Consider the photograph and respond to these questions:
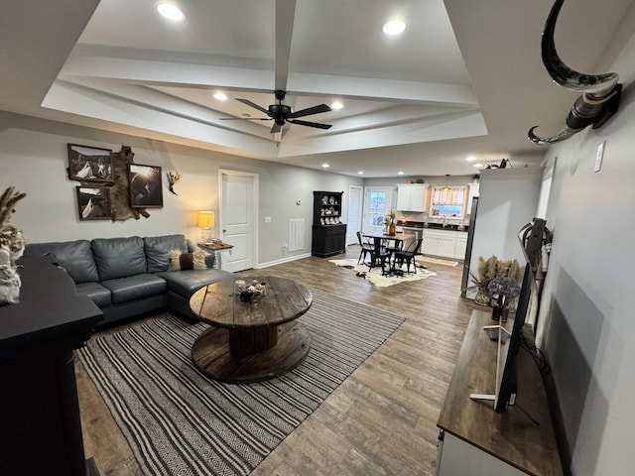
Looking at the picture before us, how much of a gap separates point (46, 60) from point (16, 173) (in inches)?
83.8

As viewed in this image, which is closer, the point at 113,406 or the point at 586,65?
the point at 586,65

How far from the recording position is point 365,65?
230 centimetres

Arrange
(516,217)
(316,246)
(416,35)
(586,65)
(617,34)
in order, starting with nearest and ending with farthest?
(617,34) < (586,65) < (416,35) < (516,217) < (316,246)

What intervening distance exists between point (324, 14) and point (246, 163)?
398 centimetres

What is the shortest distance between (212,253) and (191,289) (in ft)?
3.95

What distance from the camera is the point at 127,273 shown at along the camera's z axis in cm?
349

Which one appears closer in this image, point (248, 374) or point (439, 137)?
point (248, 374)

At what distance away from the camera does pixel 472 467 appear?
1105 millimetres

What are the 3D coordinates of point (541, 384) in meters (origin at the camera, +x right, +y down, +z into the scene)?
(1.23, 0.80, 1.43)

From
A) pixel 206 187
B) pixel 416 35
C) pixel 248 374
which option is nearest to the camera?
pixel 416 35

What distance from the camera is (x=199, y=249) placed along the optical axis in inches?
161

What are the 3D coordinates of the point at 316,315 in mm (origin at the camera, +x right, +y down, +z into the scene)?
(-20, 1039, 3477)

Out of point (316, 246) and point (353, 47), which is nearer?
point (353, 47)

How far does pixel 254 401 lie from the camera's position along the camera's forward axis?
202 cm

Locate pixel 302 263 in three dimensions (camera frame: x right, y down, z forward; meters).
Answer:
(-0.38, 0.62, 6.38)

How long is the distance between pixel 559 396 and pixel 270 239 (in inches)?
210

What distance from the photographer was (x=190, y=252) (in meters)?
4.10

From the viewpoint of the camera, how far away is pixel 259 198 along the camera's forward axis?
5691 millimetres

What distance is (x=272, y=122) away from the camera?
165 inches

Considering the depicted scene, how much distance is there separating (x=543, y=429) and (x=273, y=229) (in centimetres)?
546

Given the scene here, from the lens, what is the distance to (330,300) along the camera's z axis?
13.2 feet

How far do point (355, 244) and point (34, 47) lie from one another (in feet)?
27.3
